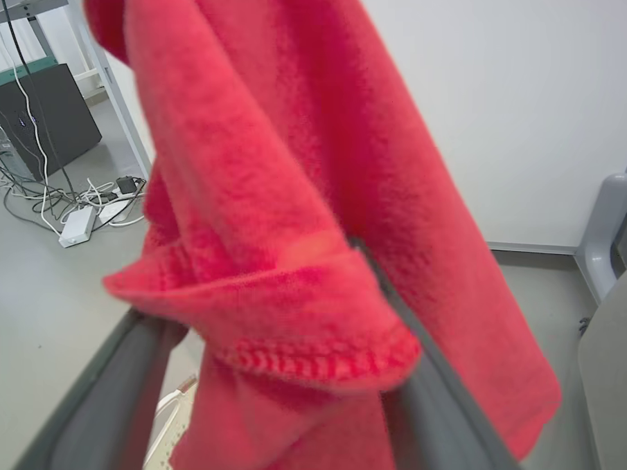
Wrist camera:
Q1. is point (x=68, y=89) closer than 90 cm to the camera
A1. No

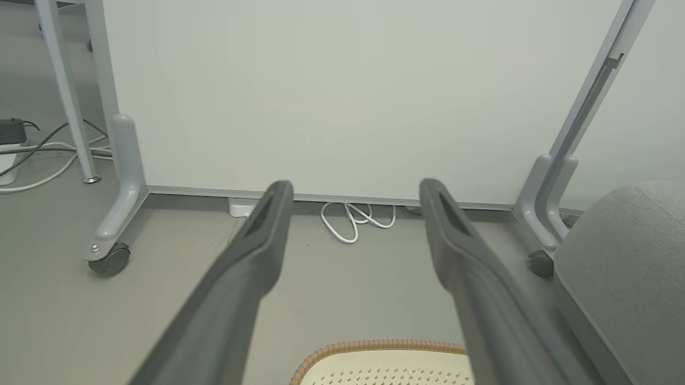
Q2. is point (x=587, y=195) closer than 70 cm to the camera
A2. No

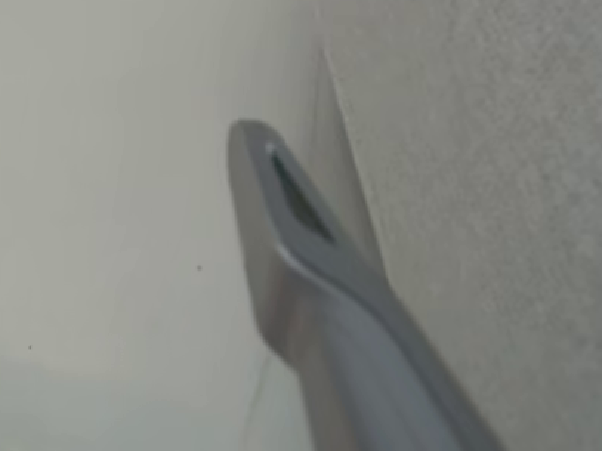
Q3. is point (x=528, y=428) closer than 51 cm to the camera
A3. Yes

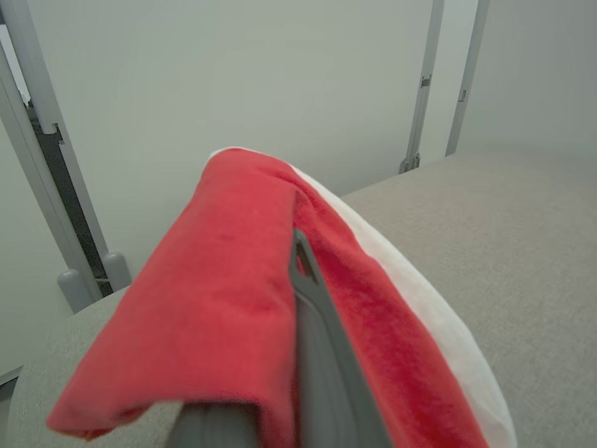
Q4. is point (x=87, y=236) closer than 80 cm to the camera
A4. Yes

